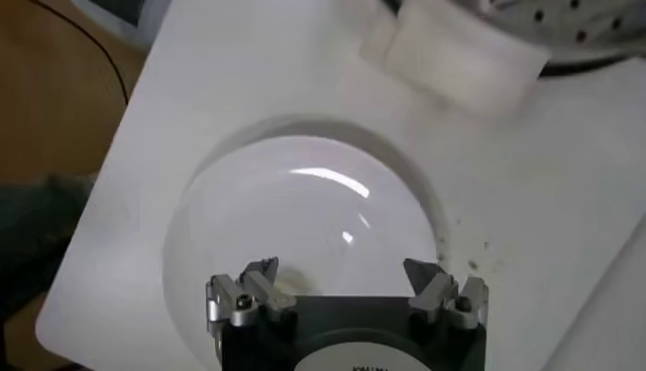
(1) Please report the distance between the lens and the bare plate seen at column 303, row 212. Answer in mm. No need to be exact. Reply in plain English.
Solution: The estimated depth of the bare plate seen at column 303, row 212 from the camera is 383 mm.
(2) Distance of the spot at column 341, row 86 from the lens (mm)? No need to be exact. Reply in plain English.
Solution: The spot at column 341, row 86 has a depth from the camera of 370 mm.
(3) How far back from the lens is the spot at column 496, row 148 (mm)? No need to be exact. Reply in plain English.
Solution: In camera coordinates, the spot at column 496, row 148 has a depth of 380 mm.
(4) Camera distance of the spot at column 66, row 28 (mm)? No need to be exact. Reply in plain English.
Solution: From the look of it, the spot at column 66, row 28 is 1036 mm from the camera.
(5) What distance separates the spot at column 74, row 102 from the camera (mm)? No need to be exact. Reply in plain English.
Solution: The z-distance from the camera to the spot at column 74, row 102 is 1075 mm.
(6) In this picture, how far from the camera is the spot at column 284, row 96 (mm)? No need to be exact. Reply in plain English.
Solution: Seen from the camera, the spot at column 284, row 96 lies at a depth of 372 mm.
